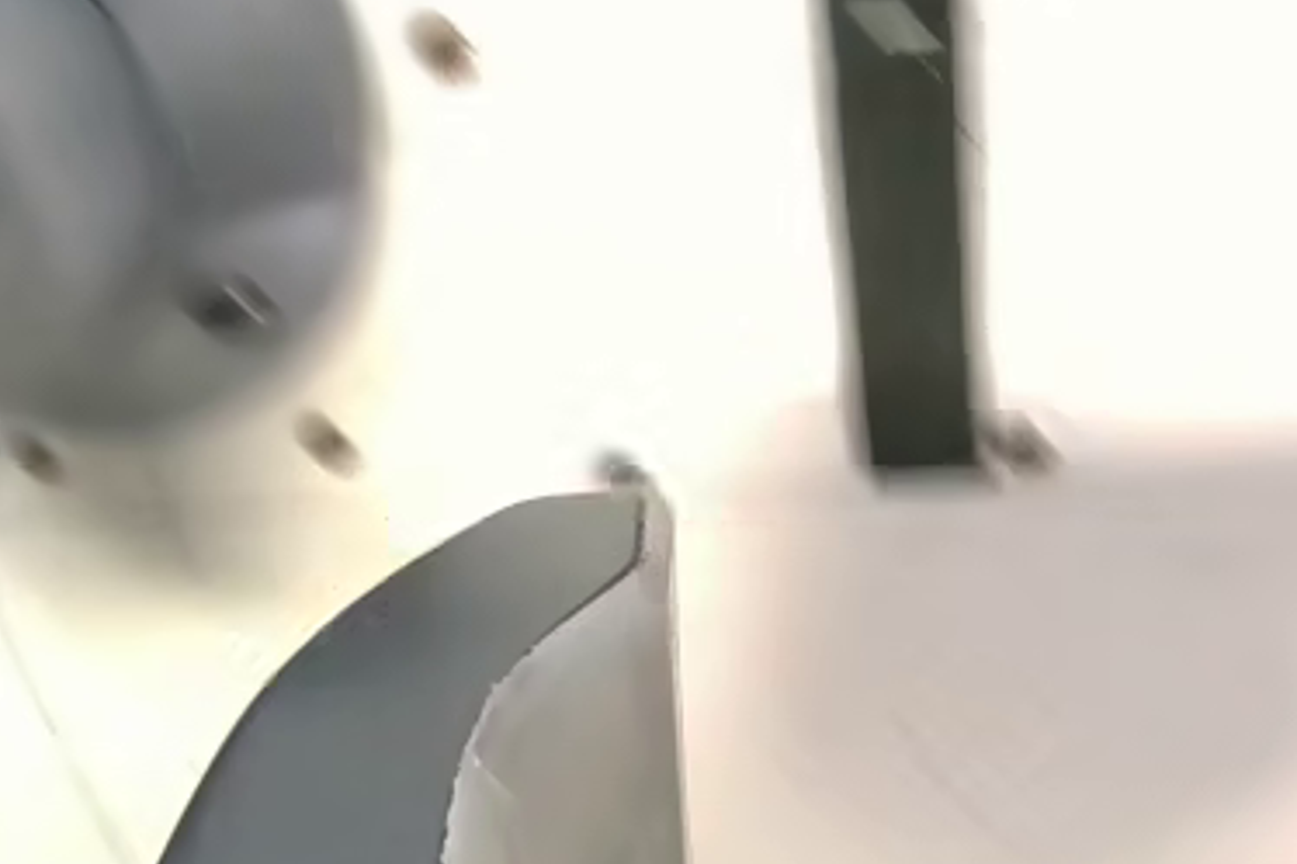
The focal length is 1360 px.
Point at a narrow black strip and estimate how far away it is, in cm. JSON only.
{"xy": [892, 144], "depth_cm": 18.7}
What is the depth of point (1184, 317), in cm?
19.3
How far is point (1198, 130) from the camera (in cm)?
17.9
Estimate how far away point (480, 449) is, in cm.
22.7
